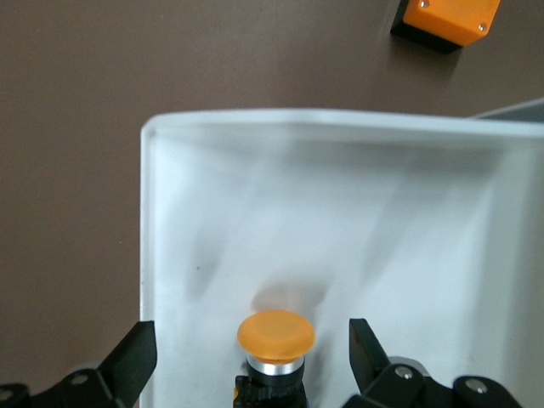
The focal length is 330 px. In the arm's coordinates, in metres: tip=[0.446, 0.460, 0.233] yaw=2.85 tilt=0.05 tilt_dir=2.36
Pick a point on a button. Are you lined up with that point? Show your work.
Button: at (274, 338)
Where the gripper would land: (252, 325)
Error right in the image: about 0.010 m
Error up in the image: about -0.002 m
Image right, in the arm's axes = (cos(yaw), sin(yaw)) = (cos(2.85), sin(2.85)) = (-0.958, 0.287)
Image up, in the arm's axes = (-sin(yaw), cos(yaw)) = (-0.287, -0.958)
Move = error right * image right + error up * image up = 0.010 * (-0.958, 0.287) + (-0.002) * (-0.287, -0.958) = (-0.009, 0.005) m
Goal = tip + move = (0.446, 0.460) + (-0.009, 0.005) = (0.437, 0.465) m
Distance to move = sqrt((-0.009)^2 + 0.005^2) = 0.010 m
Lined up (within 0.02 m)? 0.010 < 0.02, so yes
